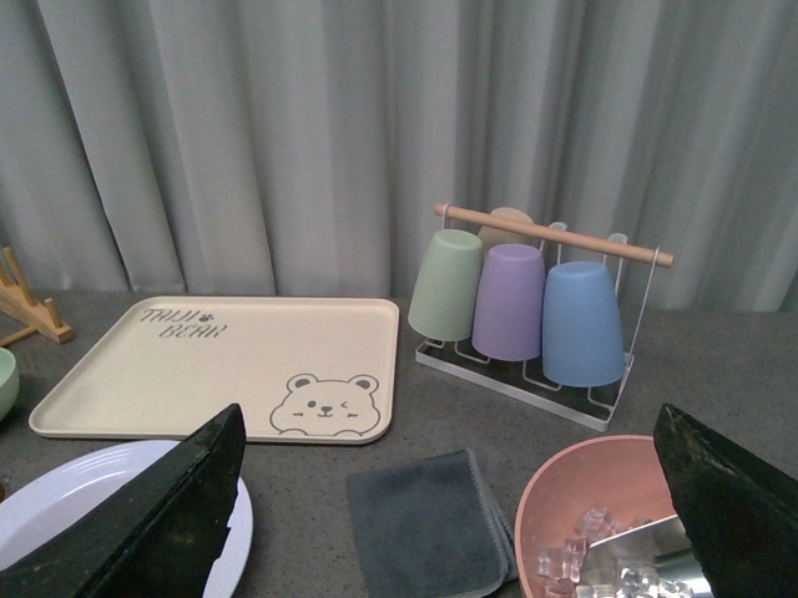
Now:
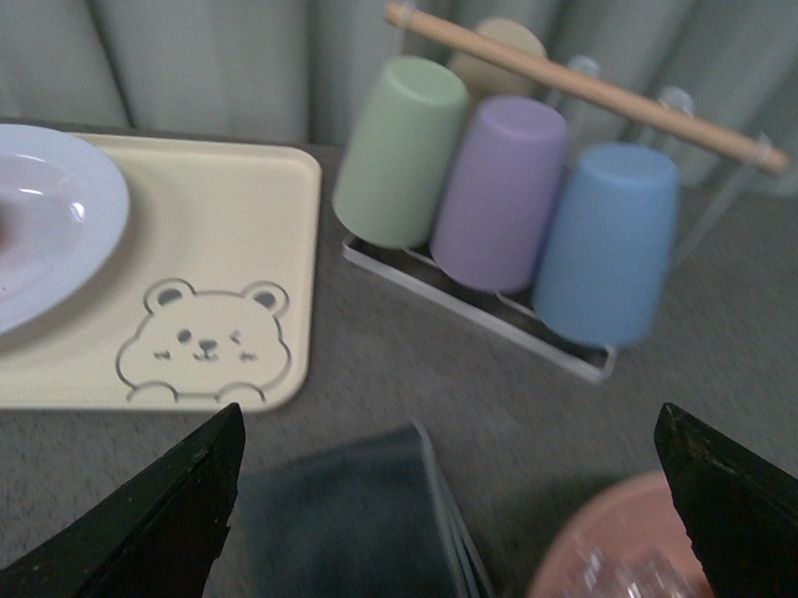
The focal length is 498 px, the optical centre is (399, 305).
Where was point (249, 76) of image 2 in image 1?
[354, 255]
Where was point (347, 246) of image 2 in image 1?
[418, 352]
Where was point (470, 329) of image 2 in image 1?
[506, 400]
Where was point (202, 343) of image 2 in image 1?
[323, 408]
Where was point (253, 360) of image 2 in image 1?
[356, 417]
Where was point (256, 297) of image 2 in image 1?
[357, 383]
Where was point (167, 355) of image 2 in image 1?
[301, 414]
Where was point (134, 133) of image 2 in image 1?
[279, 296]
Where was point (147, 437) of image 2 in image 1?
[289, 458]
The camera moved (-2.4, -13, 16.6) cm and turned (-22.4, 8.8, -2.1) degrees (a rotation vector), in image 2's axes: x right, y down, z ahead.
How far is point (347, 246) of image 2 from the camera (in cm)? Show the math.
Match in image 1: (418, 352)
Lens distortion: small
Corrected for the turn = (418, 352) rotated by (22.4, -8.8, 2.1) degrees = (341, 151)
Parallax in y = 151 - 246 = -95 px
Pixels from centre = 151 - 305 = -154 px
Depth = (focal length × move down - pixels from centre × move ahead) / parallax = (498 × (-13) - (-154) × 16.6) / (-95) = (-6474 - (-2556.4)) / (-95) = -3917.6 / (-95) = 41.2 cm
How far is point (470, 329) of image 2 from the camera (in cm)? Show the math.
Match in image 1: (506, 400)
Lens distortion: small
Corrected for the turn = (506, 400) rotated by (22.4, -8.8, 2.1) degrees = (427, 205)
Parallax in y = 205 - 329 = -124 px
Pixels from centre = 205 - 305 = -100 px
Depth = (focal length × move down - pixels from centre × move ahead) / parallax = (498 × (-13) - (-100) × 16.6) / (-124) = (-6474 - (-1660)) / (-124) = -4814 / (-124) = 38.8 cm
